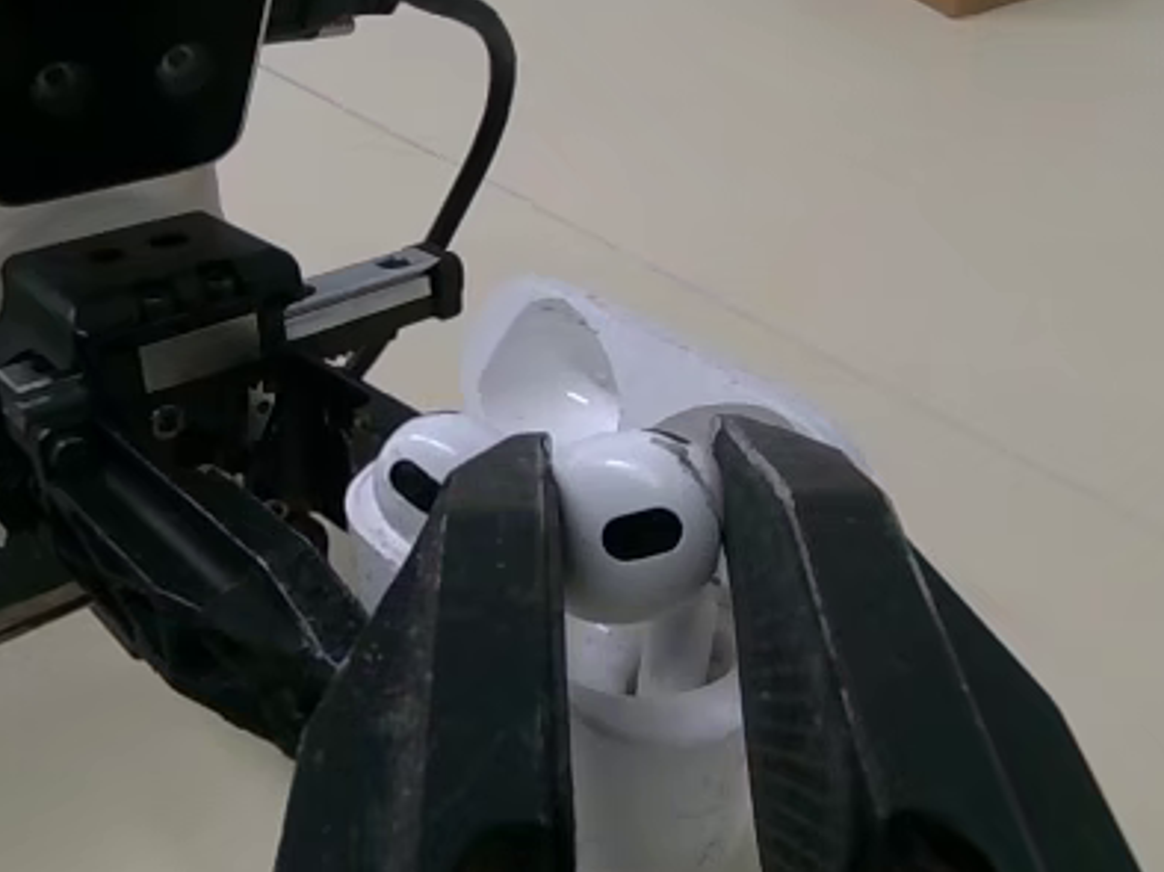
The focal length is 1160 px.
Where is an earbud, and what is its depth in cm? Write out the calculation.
Location: (636, 486)
Edges: (630, 431), (650, 619)
Size in the image = √((650 − 630)² + (619 − 431)²) = 189 px
True size ≈ 1.6 cm
Depth = focal length × true size / size in the image = 1160 × 1.6 / 189 = 9.8 cm
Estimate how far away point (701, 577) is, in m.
0.096
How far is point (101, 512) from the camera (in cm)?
14.9
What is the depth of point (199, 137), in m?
0.171
